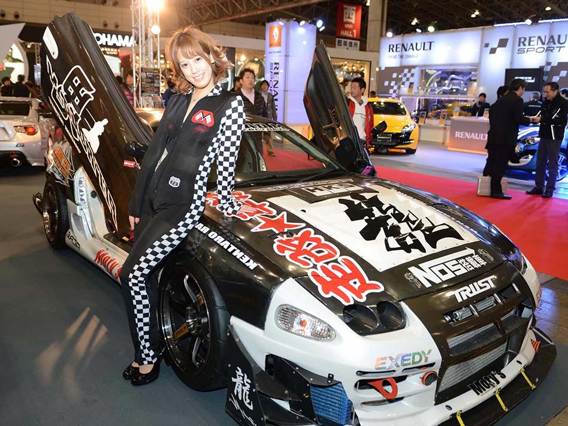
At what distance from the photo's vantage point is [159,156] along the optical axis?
2.22 m

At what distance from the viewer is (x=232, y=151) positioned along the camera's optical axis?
2121mm

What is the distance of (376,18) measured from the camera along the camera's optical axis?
2002cm

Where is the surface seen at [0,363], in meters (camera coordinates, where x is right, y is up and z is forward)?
(-1.52, -0.81, 2.62)

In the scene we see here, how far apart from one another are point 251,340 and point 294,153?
175cm

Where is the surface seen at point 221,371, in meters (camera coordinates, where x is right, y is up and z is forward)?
(-0.27, -0.69, 2.13)

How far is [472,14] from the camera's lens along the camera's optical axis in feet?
97.1

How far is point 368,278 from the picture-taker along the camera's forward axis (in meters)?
2.00

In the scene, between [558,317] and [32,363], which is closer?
[32,363]

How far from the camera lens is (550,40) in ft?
46.5

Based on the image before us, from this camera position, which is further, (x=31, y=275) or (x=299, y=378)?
(x=31, y=275)

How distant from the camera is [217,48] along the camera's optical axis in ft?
6.93

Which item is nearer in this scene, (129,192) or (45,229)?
(129,192)

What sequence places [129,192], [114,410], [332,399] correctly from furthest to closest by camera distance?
[129,192] → [114,410] → [332,399]

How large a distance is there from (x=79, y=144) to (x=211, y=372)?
1.82m

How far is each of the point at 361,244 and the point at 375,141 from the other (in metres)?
9.50

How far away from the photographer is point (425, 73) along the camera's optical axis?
17.4 metres

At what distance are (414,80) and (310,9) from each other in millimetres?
15081

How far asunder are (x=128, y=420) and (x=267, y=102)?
737 cm

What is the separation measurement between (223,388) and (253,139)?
1.54 m

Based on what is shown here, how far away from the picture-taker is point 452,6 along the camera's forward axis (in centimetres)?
2934

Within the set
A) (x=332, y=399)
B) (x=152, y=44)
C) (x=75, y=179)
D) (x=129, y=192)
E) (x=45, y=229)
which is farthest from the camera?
(x=152, y=44)

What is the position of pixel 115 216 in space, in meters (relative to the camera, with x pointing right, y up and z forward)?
(-1.04, -0.02, 3.03)
